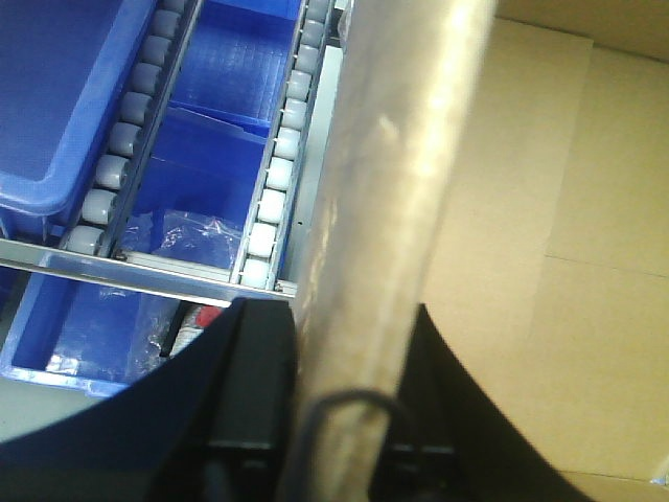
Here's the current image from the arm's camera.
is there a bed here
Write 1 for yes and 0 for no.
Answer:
0
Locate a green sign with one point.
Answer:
I can't answer that: there isn't a green sign in the photo.
